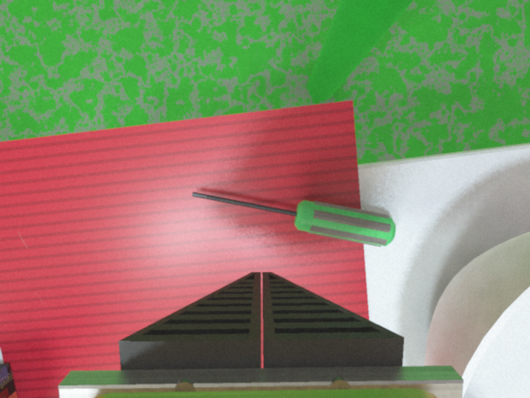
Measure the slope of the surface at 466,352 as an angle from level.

approx. 83 deg

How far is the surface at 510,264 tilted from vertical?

approx. 14 deg

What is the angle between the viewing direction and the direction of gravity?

approx. 8 deg

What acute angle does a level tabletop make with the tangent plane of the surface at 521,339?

approx. 0 deg

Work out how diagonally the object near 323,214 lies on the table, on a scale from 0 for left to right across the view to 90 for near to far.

approx. 11 deg

